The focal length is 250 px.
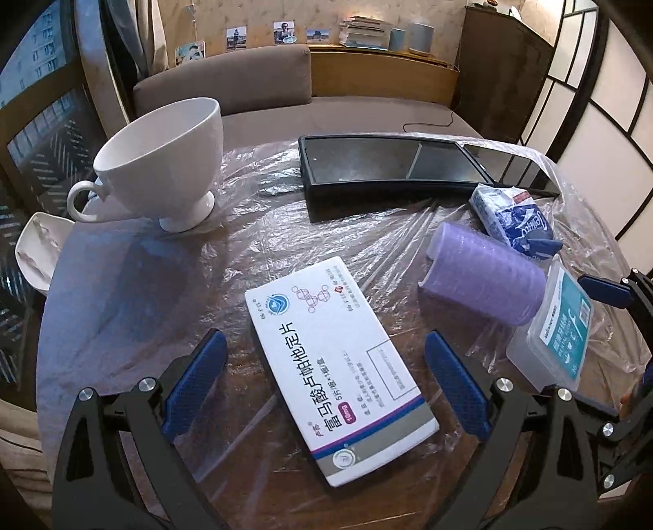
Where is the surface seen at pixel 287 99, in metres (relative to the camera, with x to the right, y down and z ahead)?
(-0.179, -0.845, 1.042)

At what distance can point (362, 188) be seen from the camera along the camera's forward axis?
162mm

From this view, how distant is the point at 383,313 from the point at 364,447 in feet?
0.222

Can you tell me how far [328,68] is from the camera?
1.046 meters

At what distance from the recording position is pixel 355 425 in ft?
0.271

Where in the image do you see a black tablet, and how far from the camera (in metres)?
[388, 167], 0.169 metres

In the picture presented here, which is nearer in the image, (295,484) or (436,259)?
(295,484)

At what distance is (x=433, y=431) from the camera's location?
8.0 centimetres

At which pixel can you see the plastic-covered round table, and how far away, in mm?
(123,294), 125 mm

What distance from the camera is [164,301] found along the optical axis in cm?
12.5

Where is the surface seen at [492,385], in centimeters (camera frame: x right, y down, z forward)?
(5.7, 3.9, 6.4)

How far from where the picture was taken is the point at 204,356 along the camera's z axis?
88mm

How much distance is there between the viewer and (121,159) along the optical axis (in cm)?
11.3

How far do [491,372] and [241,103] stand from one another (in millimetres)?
1337

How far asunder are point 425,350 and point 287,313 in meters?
0.068

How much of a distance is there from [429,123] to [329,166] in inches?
49.71

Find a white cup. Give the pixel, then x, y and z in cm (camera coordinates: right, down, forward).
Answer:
[163,163], at (-8.0, -5.3, 10.0)

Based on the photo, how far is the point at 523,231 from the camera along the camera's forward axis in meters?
0.129

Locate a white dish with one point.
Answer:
(37, 253)

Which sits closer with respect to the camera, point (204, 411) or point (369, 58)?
point (204, 411)

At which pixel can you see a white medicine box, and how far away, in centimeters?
[339,367], 9.6 centimeters

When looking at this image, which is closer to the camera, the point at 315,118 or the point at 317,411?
the point at 317,411
